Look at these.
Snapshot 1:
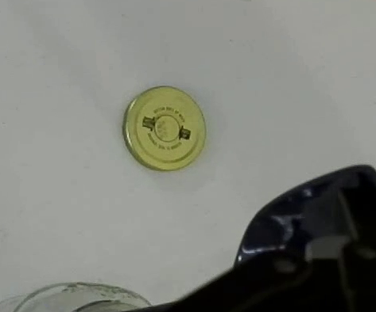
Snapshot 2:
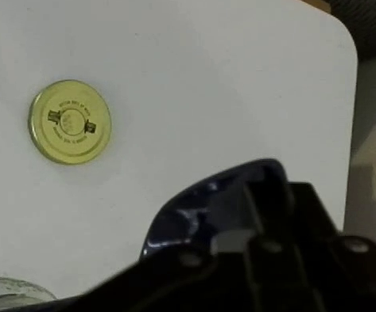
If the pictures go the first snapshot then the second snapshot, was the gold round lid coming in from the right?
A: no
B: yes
B
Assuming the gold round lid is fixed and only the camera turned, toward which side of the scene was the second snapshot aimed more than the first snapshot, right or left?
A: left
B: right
B
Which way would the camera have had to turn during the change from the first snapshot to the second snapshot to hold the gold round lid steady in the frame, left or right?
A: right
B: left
B
